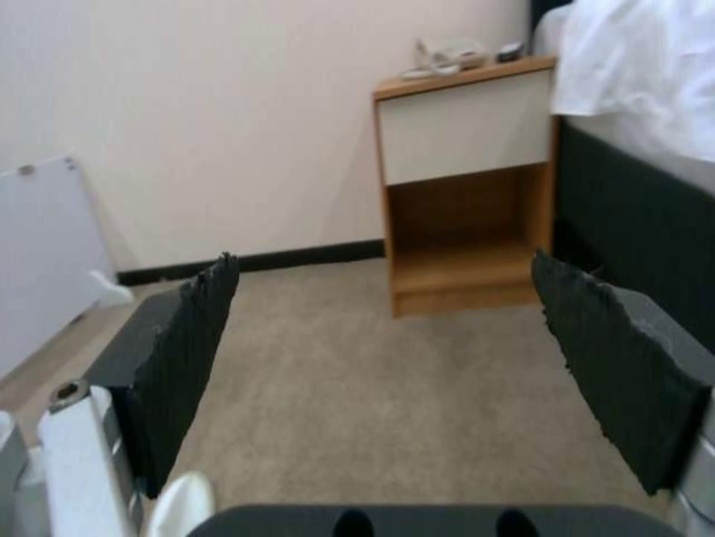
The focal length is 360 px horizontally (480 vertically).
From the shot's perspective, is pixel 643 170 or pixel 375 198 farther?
pixel 375 198

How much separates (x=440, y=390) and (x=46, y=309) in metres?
1.252

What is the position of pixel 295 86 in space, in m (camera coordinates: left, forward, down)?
(0.191, 1.097, -0.411)

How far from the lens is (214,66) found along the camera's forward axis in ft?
3.632

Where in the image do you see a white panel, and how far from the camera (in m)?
[45,246], 1.180 m

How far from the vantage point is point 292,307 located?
44.10 inches

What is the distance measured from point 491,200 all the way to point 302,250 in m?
0.645

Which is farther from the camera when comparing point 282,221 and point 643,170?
point 282,221

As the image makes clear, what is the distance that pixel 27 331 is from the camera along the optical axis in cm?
111.4

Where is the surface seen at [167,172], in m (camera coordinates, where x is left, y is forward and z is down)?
(0.663, 1.256, -0.248)

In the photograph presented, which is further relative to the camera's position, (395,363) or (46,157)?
(46,157)

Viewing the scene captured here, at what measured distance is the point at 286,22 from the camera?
3.401ft

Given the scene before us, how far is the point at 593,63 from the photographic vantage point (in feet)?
1.873

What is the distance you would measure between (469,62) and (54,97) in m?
1.326

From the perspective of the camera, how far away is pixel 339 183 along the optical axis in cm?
119.6

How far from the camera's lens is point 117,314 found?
127.8 cm

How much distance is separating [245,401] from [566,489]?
0.645m

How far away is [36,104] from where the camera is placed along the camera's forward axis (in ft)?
4.042
